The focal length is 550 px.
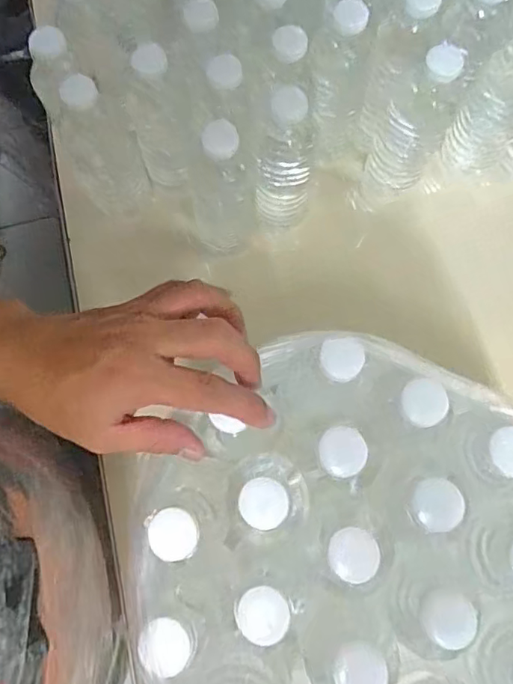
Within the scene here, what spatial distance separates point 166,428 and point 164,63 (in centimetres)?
27.7

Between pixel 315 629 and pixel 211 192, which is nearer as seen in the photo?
pixel 315 629

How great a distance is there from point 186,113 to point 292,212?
0.443 ft

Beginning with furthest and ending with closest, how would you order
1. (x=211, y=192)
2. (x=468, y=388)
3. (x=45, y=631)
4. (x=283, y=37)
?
(x=211, y=192) → (x=283, y=37) → (x=468, y=388) → (x=45, y=631)

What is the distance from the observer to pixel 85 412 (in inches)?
12.05

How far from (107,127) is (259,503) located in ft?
1.072

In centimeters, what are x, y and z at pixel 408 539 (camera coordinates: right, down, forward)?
(8.9, 11.4, 35.5)

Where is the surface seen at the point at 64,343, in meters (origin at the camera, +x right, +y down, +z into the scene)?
(-0.111, -0.002, 0.310)

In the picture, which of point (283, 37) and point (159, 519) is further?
point (283, 37)

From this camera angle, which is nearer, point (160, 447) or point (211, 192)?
point (160, 447)

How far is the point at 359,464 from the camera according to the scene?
1.073 feet

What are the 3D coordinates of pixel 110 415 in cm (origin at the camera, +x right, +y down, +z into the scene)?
(-8.2, 3.8, 30.6)

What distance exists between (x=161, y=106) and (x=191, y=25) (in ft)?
0.222

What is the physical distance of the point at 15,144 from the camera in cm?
131.6

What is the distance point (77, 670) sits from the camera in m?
0.357

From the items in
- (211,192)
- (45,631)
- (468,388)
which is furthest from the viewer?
(211,192)

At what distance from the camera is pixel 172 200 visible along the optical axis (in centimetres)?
53.8

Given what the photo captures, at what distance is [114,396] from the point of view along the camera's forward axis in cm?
29.8

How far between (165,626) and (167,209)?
1.233 feet

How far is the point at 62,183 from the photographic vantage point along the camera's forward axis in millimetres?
499

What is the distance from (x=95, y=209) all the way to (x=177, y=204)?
8.4cm

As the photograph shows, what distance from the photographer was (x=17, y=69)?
1151mm

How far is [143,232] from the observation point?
0.570 meters
